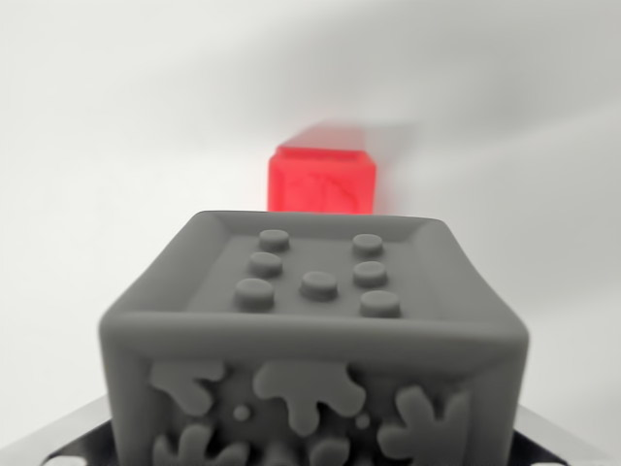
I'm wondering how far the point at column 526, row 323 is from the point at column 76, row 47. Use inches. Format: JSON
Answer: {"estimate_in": 12.5}
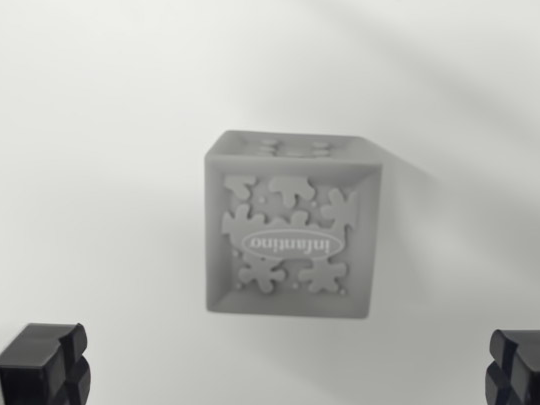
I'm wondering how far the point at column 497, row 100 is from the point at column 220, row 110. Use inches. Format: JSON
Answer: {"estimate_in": 4.2}
